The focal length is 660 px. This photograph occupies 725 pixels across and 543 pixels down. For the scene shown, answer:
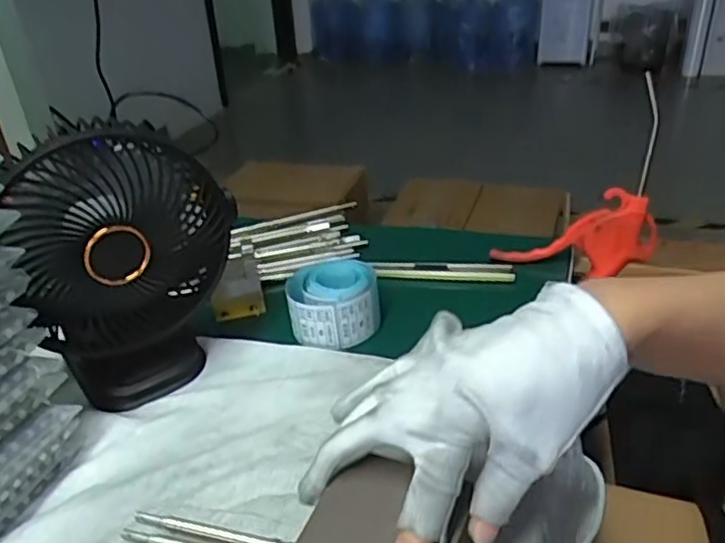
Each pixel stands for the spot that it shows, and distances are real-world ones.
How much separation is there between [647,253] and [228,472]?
361 millimetres

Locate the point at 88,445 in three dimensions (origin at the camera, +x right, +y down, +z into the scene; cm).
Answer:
(-17.7, 11.2, 41.8)

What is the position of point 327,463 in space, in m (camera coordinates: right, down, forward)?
(-0.017, 0.093, 0.314)

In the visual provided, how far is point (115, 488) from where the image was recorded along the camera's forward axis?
0.376 meters

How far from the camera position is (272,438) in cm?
41.0

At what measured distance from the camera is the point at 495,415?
280mm

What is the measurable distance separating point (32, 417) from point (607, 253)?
430 mm

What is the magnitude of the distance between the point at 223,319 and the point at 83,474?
0.173m

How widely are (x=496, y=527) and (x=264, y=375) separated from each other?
0.689ft

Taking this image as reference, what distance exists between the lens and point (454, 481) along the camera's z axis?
0.280 m

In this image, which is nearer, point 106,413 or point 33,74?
point 106,413

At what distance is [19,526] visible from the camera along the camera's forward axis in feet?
1.204

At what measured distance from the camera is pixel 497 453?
290 mm

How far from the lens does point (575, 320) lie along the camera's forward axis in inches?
11.42

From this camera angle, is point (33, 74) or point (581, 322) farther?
point (33, 74)

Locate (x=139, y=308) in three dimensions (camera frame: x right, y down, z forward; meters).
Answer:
(-0.148, 0.025, 0.433)

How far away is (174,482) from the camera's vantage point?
38.2cm

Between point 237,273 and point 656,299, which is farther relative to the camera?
point 237,273

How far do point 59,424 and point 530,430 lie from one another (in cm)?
27.2

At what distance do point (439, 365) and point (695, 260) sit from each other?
208.5 centimetres

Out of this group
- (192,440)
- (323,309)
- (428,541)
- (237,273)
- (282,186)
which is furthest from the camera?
(282,186)

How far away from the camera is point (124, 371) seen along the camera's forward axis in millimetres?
458

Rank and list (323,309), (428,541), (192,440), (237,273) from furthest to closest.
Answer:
(237,273) > (323,309) > (192,440) > (428,541)
